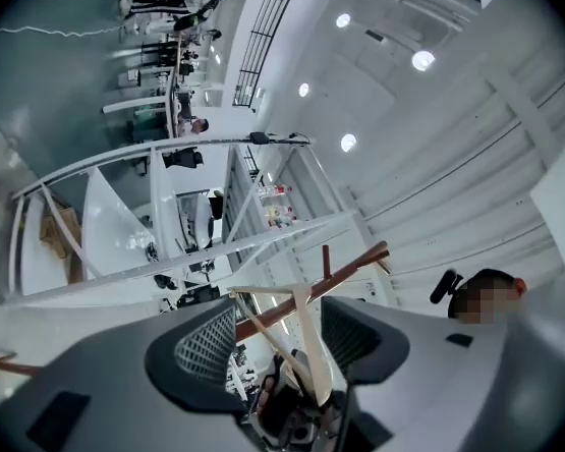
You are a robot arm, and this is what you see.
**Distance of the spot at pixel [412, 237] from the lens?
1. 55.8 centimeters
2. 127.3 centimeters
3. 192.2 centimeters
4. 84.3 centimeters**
2. 127.3 centimeters

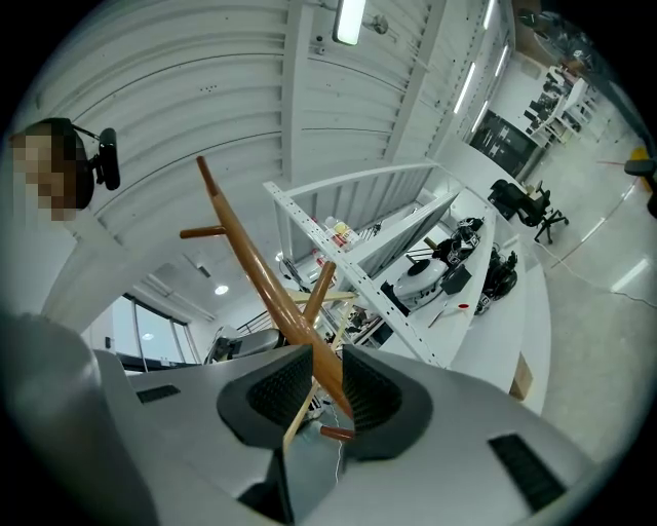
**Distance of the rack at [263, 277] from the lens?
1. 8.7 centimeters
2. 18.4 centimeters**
2. 18.4 centimeters

